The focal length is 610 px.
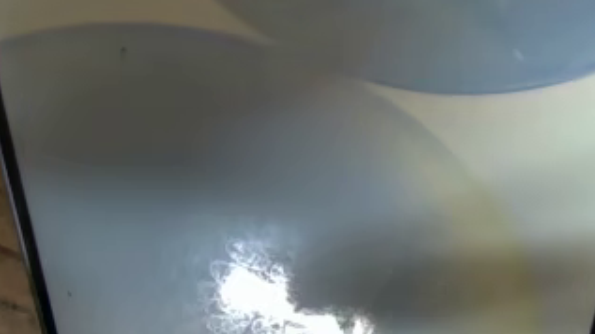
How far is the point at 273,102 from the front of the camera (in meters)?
0.064

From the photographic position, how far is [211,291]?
0.074m

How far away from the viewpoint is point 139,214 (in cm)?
7.1

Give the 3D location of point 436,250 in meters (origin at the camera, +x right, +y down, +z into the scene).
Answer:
(0.016, 0.010, 0.071)

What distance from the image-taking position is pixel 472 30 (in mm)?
59

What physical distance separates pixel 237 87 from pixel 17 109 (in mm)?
24

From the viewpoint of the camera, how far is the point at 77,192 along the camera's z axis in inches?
2.76

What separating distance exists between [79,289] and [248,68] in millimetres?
36

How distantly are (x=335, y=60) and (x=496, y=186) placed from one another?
2.3 cm

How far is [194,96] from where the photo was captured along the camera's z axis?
0.064 m

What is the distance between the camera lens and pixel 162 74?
0.063 metres

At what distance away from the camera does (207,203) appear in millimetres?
69

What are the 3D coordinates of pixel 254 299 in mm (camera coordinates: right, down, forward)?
(-5, 16, 75)

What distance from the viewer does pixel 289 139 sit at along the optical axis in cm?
6.5

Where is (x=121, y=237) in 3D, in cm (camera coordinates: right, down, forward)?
(-2.0, 0.8, 7.2)

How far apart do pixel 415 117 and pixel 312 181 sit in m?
0.013
